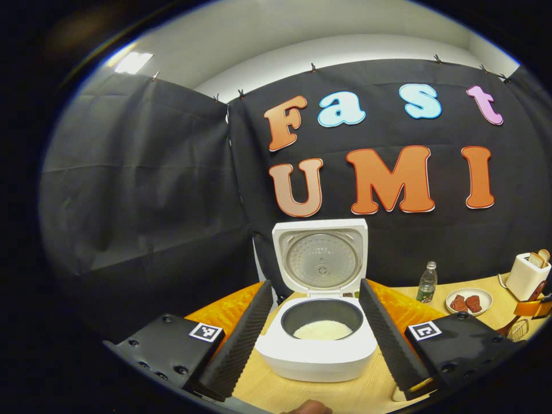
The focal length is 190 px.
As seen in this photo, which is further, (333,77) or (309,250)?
(333,77)

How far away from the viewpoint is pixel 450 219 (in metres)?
0.488

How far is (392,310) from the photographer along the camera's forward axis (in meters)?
0.078

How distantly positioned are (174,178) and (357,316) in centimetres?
95.2

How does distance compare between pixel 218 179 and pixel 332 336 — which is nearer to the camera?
pixel 332 336

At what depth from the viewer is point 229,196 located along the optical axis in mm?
1127

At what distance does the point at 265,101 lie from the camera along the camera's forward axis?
106.2 cm

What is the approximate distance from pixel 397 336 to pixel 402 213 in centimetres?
73.2

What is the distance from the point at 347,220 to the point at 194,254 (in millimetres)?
729

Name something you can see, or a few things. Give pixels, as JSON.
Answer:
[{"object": "cooker", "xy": [317, 339]}]

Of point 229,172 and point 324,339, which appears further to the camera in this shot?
point 229,172

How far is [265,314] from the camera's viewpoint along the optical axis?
0.121 m

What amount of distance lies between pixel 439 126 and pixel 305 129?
66.6cm

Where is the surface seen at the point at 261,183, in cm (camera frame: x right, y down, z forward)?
(-9.6, -17.1, 116.4)

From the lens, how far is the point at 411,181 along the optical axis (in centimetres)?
57.5

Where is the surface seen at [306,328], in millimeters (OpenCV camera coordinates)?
(67, 397, 416)

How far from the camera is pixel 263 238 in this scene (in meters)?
1.202

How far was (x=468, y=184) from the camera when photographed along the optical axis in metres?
0.422
